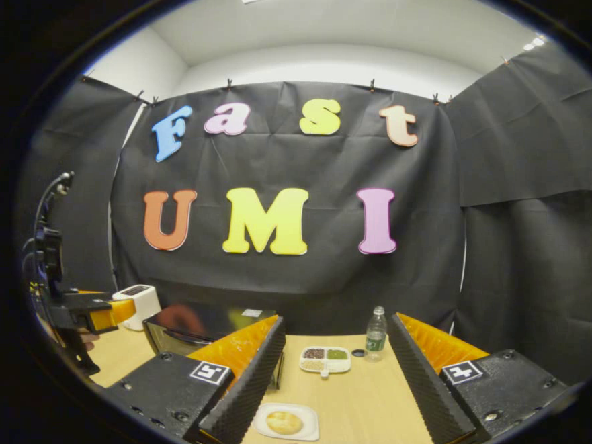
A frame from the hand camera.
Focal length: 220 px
<question>Where in the image do you see the divided white tray, and how far from the camera (in meters)?</question>
<answer>[325, 359], 0.538 m</answer>
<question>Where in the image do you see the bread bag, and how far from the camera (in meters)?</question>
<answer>I can't see the bread bag here.</answer>
<question>Estimate how far the spot at [393, 84] lies from the green-labelled bottle seen at [376, 334] in the physical scene. (Unit: meters)</question>
<answer>1.492 m</answer>
